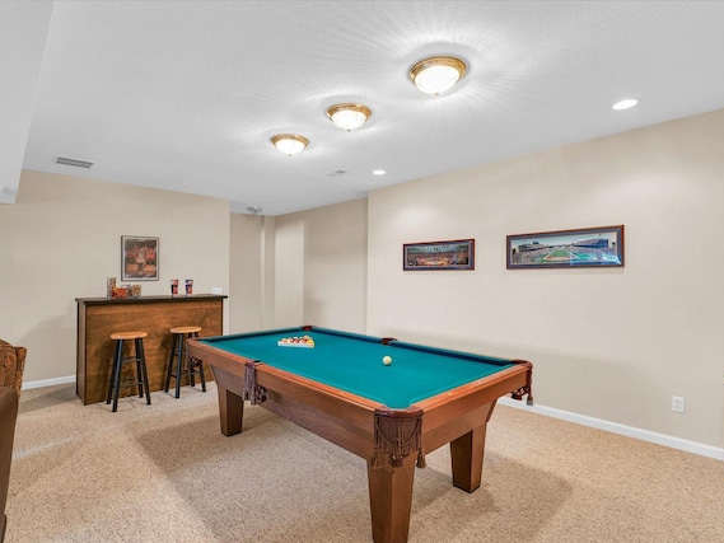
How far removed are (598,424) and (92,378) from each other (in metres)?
4.86

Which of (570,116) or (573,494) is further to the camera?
(570,116)

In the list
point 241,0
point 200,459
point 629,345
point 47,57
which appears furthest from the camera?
point 629,345

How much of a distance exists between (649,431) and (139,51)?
4446mm

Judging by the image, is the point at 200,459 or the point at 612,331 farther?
the point at 612,331

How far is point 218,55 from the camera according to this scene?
2.09m

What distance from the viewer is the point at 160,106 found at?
8.81 ft

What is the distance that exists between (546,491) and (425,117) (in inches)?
106

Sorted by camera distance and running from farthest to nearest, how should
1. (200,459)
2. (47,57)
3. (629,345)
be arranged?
(629,345), (200,459), (47,57)

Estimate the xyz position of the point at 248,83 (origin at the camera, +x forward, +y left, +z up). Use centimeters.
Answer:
(240, 73, 121)

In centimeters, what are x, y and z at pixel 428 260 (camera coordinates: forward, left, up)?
(462, -81, 14)

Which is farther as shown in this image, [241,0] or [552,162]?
[552,162]

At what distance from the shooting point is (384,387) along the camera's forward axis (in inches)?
78.4

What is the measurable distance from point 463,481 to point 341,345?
132cm

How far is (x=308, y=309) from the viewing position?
6.92m

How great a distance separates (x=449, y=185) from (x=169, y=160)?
310 centimetres

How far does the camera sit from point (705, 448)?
2822 millimetres

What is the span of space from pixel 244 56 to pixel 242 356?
186 cm

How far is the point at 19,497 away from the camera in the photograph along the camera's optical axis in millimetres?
2196

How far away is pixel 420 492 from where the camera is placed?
2.31 meters

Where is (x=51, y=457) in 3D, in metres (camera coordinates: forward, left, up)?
(2.68, 2.25, -1.34)

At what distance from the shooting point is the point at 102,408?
144 inches

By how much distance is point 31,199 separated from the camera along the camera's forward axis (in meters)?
4.25
